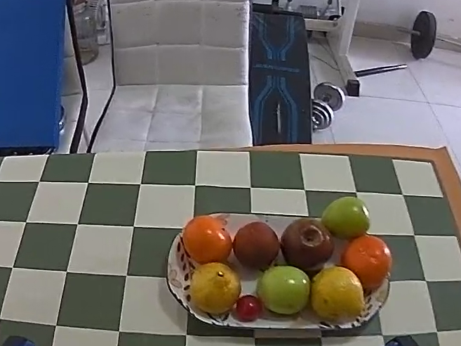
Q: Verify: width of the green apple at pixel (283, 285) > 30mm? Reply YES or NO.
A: YES.
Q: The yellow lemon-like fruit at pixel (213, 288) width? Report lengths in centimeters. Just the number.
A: 5.6
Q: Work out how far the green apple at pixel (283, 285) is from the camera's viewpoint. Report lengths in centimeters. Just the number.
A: 46.5
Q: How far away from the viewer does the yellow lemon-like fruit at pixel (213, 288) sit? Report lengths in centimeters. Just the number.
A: 45.7
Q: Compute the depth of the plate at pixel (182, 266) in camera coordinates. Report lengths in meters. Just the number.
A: 0.519
